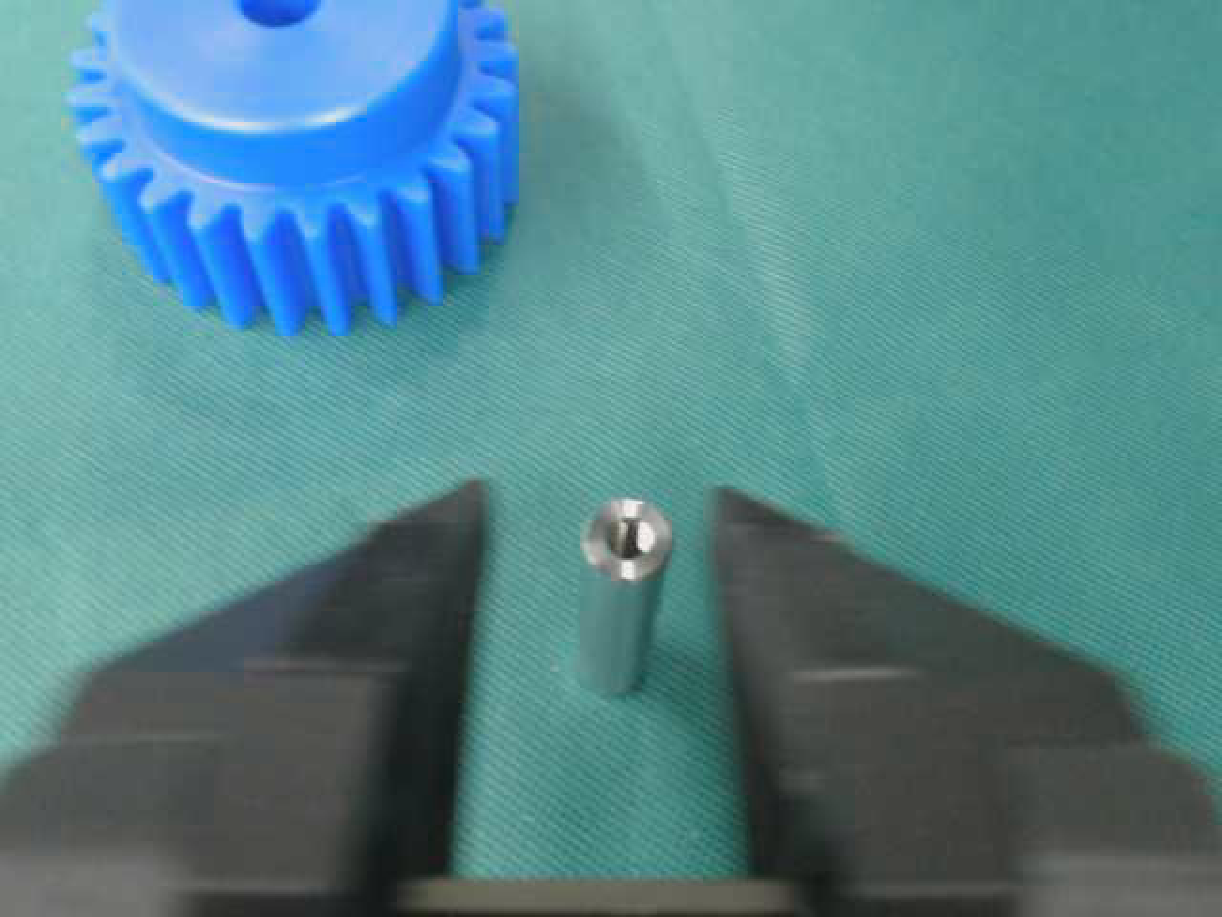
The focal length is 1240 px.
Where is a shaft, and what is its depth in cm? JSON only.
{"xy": [621, 597], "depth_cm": 16.3}
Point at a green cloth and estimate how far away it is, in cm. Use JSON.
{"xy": [955, 285], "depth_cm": 24.2}
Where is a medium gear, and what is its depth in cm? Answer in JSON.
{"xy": [294, 144], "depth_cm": 20.0}
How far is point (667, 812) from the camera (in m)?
0.191
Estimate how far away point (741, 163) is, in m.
0.254
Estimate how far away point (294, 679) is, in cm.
9.4
